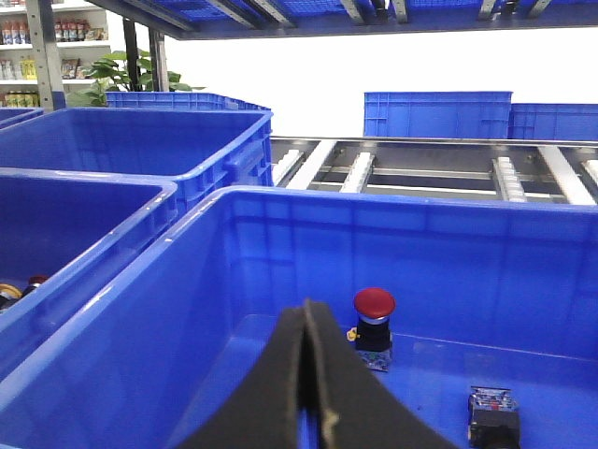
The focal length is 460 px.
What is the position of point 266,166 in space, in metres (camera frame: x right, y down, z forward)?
(-0.054, -0.072, 0.687)

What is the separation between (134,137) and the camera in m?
0.774

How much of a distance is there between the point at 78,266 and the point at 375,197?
240 millimetres

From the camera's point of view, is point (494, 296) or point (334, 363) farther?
point (494, 296)

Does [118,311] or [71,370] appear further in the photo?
[118,311]

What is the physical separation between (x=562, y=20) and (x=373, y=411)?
53.90 inches

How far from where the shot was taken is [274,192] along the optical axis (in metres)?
0.425

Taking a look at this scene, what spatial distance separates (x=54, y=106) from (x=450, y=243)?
1.280 meters

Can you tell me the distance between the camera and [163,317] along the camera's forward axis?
0.343 meters

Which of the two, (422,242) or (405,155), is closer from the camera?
(422,242)

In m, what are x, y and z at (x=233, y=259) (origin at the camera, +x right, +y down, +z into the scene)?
(-0.069, 0.044, 0.455)

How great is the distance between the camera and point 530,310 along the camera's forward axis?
407 mm

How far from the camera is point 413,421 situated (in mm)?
68

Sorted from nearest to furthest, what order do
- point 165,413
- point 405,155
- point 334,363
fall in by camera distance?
point 334,363, point 165,413, point 405,155

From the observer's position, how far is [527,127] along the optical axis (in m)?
1.103

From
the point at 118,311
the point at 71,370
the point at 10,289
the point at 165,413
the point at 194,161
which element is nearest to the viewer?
the point at 71,370

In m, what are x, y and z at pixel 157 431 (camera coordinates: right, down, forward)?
(-0.109, 0.162, 0.346)

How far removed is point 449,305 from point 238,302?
0.209m

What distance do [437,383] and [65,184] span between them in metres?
0.413

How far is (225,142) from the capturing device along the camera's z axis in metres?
0.725

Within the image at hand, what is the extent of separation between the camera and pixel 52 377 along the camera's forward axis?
0.802 feet

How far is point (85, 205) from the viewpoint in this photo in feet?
1.595

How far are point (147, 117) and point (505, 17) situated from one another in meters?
0.965
